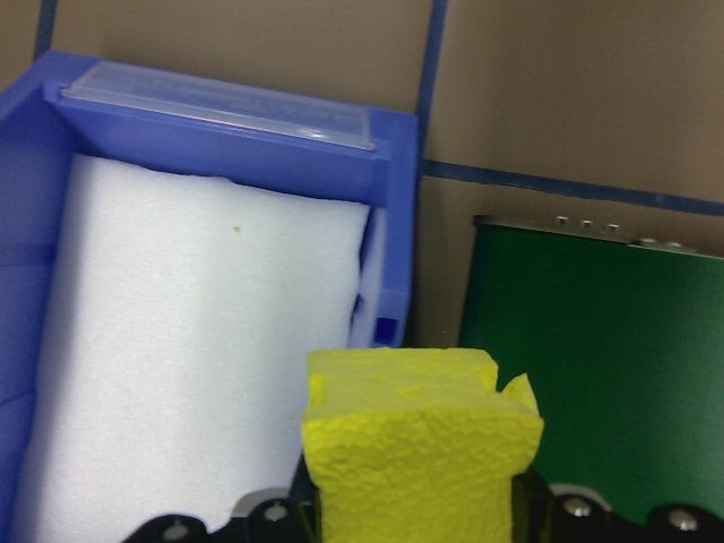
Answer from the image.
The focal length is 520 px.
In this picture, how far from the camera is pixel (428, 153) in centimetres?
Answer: 34.2 cm
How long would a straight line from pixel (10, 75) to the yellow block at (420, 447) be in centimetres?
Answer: 35.2 cm
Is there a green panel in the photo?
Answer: Yes, there is.
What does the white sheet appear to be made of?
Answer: Soft foam
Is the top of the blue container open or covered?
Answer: The top of the blue container is open.
